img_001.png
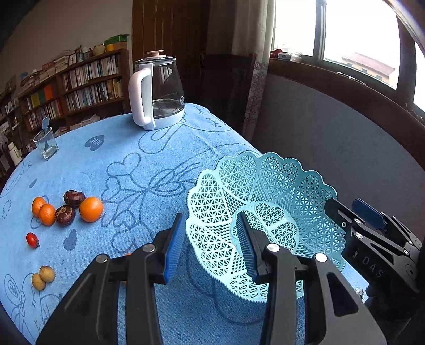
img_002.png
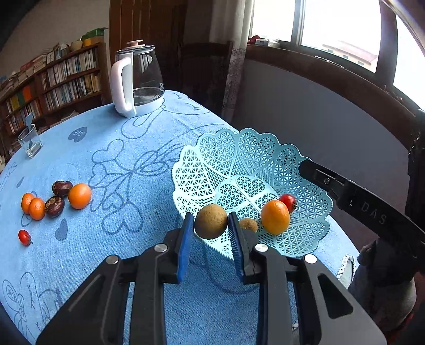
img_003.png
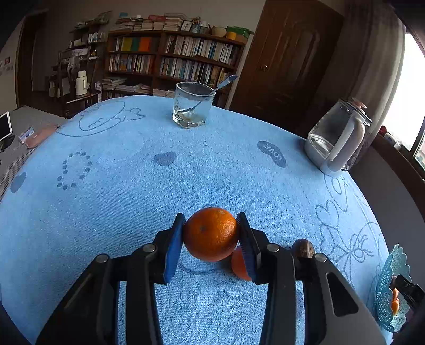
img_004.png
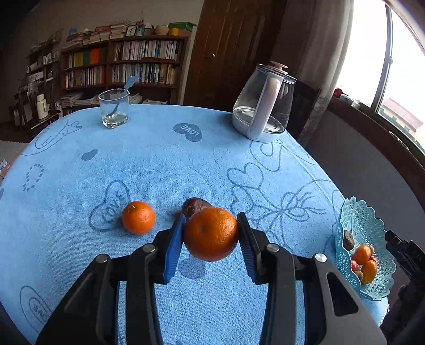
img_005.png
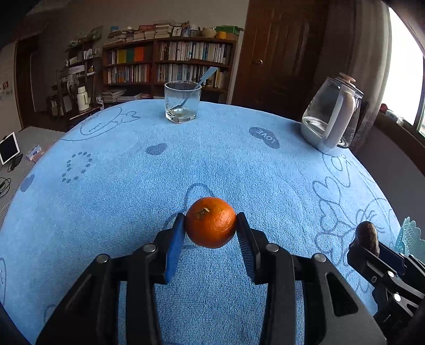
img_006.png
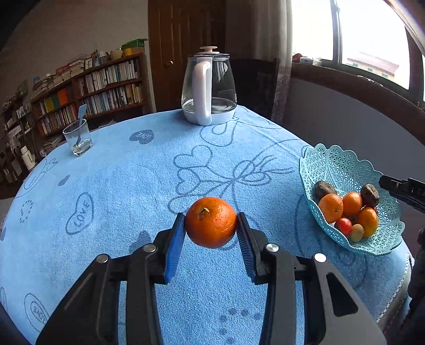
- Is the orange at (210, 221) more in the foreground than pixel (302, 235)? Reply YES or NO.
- YES
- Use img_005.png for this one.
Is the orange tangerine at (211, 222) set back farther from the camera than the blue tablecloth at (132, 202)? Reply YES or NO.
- NO
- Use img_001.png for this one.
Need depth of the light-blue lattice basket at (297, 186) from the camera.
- 0.238 m
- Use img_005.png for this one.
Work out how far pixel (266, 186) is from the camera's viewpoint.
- 0.211 m
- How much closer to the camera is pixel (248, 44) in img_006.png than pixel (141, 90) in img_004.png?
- 0.531 m
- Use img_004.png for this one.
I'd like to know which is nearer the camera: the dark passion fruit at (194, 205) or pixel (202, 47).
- the dark passion fruit at (194, 205)
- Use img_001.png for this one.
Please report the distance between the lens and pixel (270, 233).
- 0.203 m
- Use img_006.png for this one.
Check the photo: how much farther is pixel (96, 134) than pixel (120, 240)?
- 0.231 m
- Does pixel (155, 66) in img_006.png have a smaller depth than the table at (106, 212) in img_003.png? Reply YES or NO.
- NO
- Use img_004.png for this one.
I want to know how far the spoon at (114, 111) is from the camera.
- 0.298 m
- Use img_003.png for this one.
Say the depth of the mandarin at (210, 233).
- 0.099 m
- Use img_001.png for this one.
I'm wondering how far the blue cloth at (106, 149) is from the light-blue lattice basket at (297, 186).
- 0.405 m
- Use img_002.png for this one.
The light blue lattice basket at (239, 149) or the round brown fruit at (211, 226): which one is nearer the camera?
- the round brown fruit
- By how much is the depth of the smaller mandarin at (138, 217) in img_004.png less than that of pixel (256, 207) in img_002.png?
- 0.067 m
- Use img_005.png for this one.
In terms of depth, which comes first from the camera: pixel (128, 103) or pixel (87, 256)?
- pixel (87, 256)
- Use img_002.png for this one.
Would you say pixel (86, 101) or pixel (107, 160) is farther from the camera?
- pixel (86, 101)
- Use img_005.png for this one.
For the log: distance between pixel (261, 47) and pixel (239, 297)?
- 1.876 m
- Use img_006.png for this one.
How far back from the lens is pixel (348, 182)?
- 0.224 m
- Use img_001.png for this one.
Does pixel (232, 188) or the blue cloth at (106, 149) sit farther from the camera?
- the blue cloth at (106, 149)
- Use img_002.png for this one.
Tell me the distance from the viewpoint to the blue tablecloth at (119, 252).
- 0.162 m
